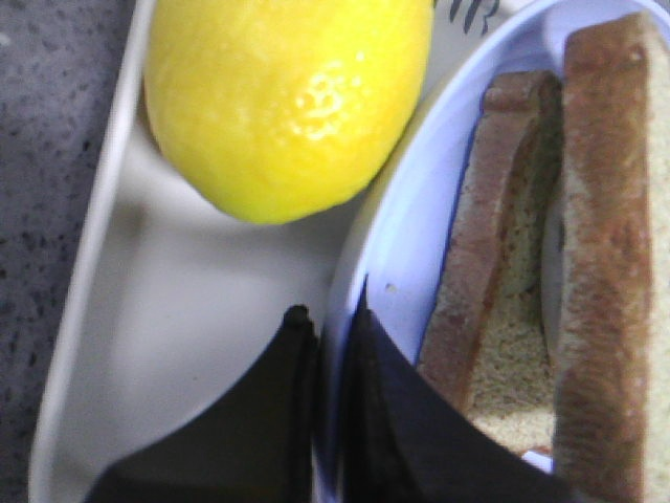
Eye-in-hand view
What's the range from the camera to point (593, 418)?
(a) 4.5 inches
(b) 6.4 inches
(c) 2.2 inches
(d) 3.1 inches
(a)
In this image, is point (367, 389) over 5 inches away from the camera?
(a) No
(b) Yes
(a)
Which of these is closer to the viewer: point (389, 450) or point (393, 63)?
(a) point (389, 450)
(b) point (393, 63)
(a)
